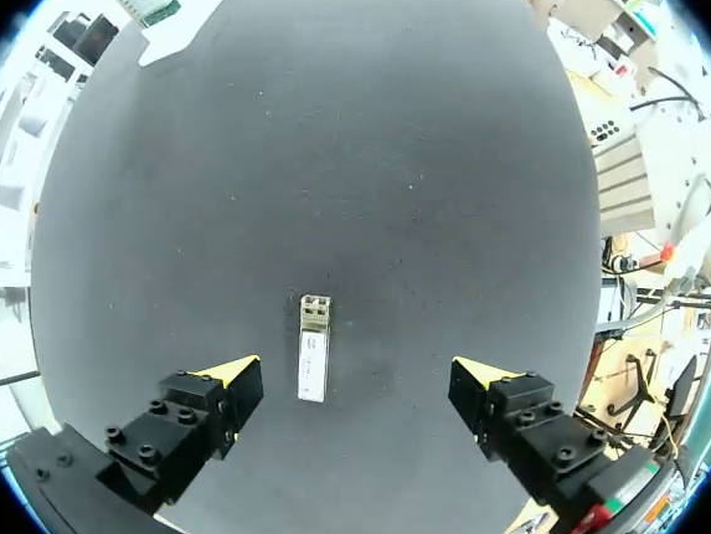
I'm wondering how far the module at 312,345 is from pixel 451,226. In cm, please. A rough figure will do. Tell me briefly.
The distance separating pixel 451,226 and the module at 312,345 is roughly 9 centimetres.
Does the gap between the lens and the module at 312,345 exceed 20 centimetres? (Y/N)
N
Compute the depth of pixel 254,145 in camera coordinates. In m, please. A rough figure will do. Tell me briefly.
In this image, the depth of pixel 254,145 is roughly 0.14 metres.
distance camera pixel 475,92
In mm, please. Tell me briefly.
Looking through the camera, pixel 475,92 is about 132 millimetres away.
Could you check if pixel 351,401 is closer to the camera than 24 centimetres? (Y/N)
Y
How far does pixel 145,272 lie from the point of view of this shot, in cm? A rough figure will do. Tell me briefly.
The camera is separated from pixel 145,272 by 13 centimetres.
